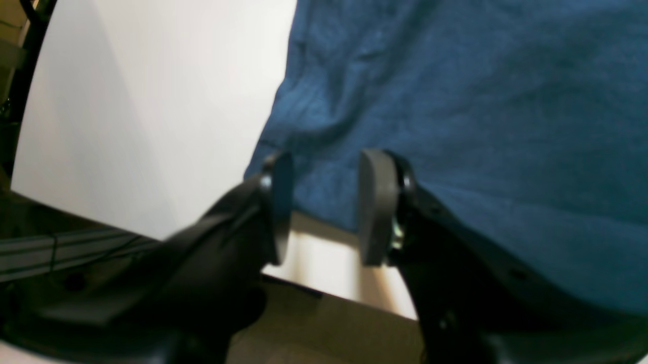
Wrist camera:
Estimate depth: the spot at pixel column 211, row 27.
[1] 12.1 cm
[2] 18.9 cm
[2] 18.9 cm

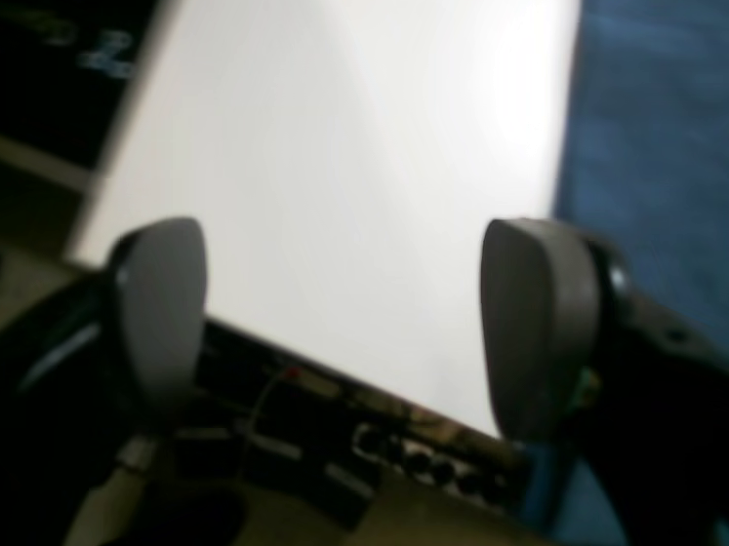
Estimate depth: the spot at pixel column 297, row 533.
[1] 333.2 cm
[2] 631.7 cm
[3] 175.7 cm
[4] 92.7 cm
[4] 92.7 cm

